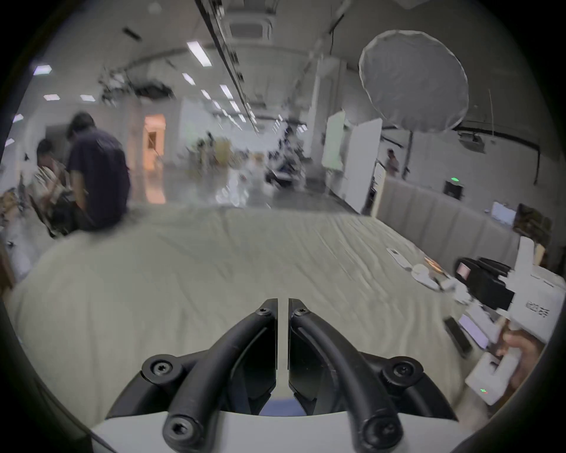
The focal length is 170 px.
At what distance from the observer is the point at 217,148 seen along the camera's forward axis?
6.24 metres

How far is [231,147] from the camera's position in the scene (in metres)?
6.29

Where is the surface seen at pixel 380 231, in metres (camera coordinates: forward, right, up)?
(0.938, 0.607, -0.028)

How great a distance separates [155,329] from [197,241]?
393 mm

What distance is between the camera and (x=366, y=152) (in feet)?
8.68

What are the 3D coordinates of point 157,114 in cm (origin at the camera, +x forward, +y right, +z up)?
(453.5, -514.5, 463.5)

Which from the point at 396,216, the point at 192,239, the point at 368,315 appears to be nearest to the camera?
the point at 368,315

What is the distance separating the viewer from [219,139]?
6.17 meters

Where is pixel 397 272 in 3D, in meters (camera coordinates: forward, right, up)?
(0.567, 0.465, -0.182)

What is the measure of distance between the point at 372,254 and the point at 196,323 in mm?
708

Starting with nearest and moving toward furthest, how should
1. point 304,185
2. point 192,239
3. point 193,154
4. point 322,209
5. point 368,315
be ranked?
point 368,315
point 192,239
point 322,209
point 304,185
point 193,154

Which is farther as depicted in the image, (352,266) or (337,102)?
(337,102)

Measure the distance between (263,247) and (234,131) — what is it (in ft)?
23.56

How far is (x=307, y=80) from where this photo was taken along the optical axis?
5.10m

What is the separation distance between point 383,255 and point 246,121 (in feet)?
24.26

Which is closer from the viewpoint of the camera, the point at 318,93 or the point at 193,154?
the point at 318,93

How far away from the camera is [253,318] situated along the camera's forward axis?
7.9cm

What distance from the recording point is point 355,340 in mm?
306

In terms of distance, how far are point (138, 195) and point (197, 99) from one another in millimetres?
5596

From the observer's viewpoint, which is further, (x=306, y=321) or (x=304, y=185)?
(x=304, y=185)

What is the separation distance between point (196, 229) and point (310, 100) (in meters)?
7.49

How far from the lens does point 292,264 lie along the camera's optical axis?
55.8 centimetres

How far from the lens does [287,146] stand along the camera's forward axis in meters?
3.82
